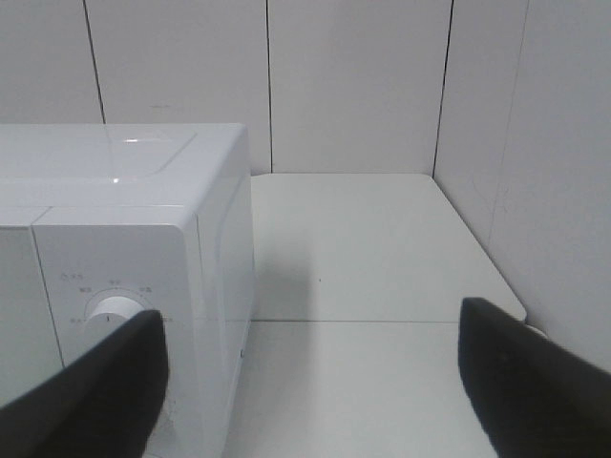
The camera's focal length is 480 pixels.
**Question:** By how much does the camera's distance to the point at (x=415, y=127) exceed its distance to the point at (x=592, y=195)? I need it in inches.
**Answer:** 20.0 inches

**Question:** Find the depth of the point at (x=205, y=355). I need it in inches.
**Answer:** 14.0 inches

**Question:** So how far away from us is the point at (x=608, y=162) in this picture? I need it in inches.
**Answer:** 17.3 inches

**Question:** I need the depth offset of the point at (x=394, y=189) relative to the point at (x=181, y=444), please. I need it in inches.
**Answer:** 26.7 inches

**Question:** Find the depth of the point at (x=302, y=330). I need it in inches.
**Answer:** 22.9 inches

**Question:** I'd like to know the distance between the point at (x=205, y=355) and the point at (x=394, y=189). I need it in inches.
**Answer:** 29.4 inches

